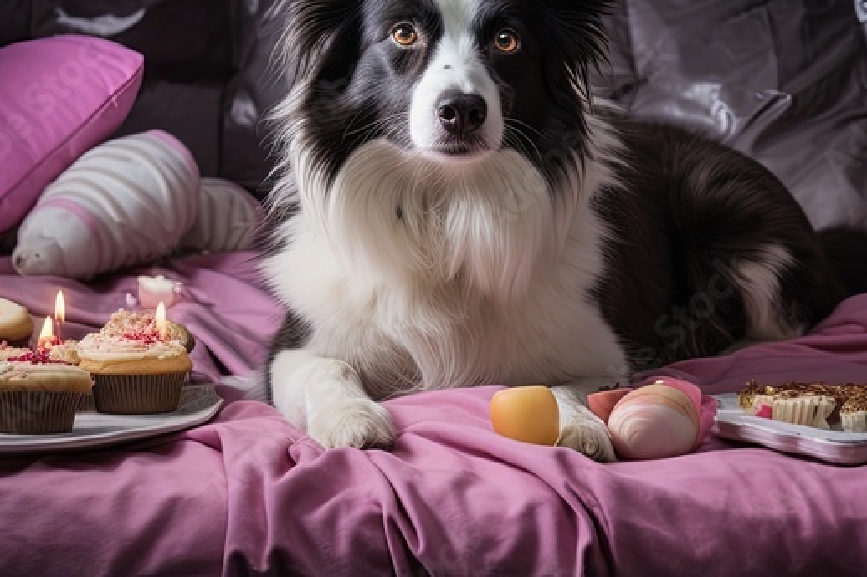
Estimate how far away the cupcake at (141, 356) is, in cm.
205.1
